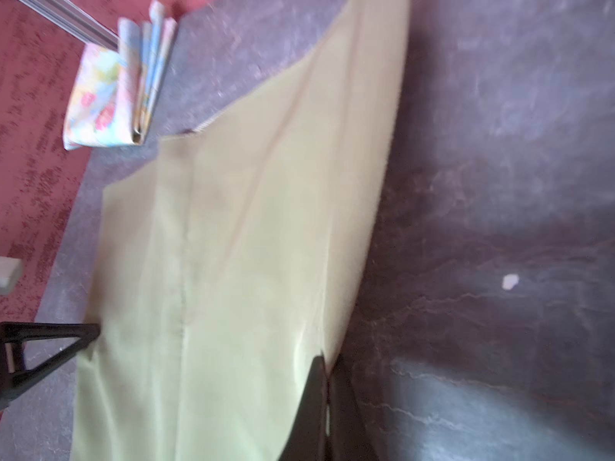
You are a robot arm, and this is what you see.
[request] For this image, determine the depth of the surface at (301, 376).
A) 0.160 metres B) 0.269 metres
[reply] A)
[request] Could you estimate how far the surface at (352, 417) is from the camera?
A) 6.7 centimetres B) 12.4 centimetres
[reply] A)
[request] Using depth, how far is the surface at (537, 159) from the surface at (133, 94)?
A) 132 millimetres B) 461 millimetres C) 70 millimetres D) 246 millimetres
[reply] B)
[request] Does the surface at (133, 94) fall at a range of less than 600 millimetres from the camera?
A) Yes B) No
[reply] A)
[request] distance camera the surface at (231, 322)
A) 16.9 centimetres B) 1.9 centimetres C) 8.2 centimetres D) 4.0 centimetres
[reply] A)
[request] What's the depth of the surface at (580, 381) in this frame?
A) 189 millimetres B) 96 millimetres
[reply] B)
